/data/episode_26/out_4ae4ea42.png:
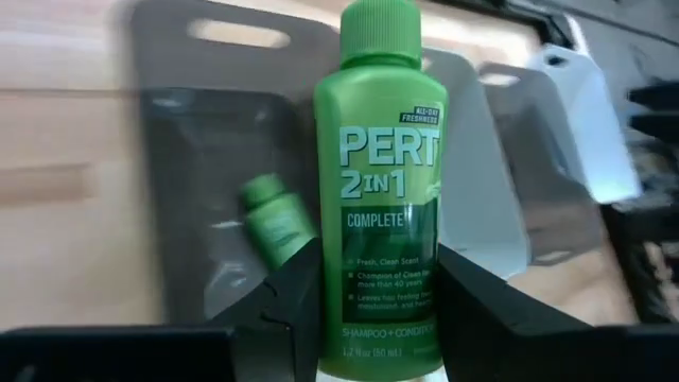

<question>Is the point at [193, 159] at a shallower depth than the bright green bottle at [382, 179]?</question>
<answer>No.</answer>
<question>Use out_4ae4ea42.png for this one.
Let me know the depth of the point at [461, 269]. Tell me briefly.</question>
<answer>The camera is 8.2 cm from the point at [461, 269].</answer>
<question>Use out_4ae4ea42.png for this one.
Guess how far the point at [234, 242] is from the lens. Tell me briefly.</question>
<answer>Looks like 24.4 cm.</answer>
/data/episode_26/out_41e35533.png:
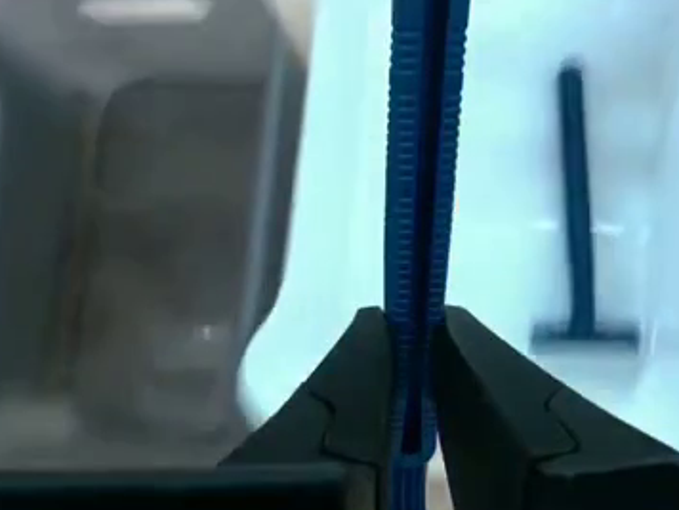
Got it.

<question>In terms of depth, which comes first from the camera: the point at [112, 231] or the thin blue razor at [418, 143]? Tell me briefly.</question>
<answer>I'd say the thin blue razor at [418, 143].</answer>
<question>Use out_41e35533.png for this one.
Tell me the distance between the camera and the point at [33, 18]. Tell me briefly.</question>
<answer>It's roughly 26.1 cm from the lens.</answer>
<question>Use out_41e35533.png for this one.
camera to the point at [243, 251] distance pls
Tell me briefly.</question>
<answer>I'd estimate 29.6 cm.</answer>
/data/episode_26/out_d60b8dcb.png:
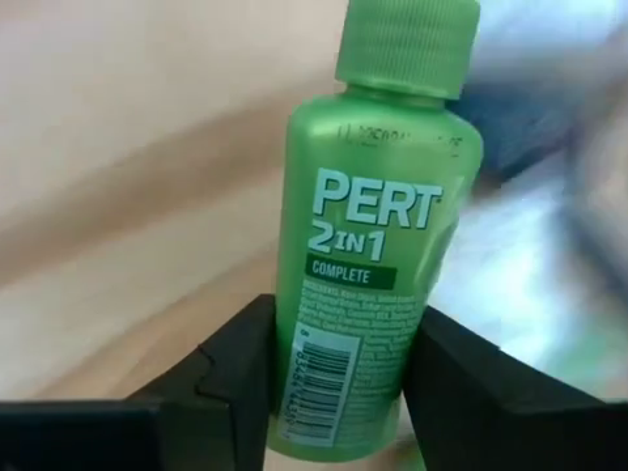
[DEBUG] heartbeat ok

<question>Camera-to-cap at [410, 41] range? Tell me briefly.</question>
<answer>Depth: 6.9 cm.</answer>
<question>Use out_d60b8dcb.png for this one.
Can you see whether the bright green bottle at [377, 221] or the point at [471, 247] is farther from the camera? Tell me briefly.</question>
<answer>That's the point at [471, 247].</answer>
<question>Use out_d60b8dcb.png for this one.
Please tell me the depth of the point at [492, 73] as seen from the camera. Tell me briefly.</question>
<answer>Estimated at 15.1 cm.</answer>
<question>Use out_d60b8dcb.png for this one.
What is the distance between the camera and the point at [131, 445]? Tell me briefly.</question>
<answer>Maybe 3.5 cm.</answer>
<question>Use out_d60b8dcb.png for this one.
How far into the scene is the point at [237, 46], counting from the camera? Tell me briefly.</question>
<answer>Roughly 13.1 cm.</answer>
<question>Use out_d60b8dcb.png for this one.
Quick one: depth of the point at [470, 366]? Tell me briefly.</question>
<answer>6.9 cm, roughly.</answer>
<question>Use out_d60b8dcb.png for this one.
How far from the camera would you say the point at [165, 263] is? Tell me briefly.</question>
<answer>Close to 13.3 cm.</answer>
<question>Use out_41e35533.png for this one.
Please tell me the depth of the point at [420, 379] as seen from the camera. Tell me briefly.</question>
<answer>About 9.5 cm.</answer>
